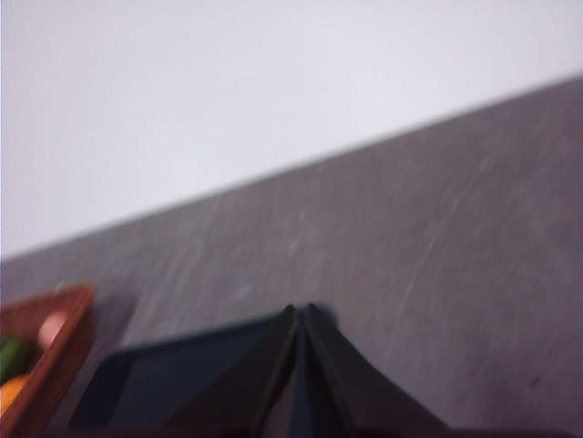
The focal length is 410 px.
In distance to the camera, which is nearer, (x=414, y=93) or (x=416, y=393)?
(x=416, y=393)

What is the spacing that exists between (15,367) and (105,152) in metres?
0.425

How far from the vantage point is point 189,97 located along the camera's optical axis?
702 mm

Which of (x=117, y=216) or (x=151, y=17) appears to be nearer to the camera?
(x=151, y=17)

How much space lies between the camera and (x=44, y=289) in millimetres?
673

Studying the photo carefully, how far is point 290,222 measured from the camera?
0.583 meters

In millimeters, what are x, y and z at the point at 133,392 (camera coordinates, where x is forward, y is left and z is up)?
(400, 160, -169)

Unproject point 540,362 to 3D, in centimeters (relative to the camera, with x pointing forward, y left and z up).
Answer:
(29.5, -17.3, -10.4)

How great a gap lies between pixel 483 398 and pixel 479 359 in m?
0.032

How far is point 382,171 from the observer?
612 mm

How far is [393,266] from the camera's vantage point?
16.95 inches

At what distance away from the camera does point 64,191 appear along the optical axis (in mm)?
807

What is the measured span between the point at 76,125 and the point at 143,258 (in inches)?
11.43

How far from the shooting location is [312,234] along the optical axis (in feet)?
1.758

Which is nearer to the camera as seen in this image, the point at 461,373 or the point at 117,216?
the point at 461,373

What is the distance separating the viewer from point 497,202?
458 millimetres

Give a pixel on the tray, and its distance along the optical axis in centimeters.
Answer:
(174,378), 39.6 centimeters

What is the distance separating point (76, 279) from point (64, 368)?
269 millimetres
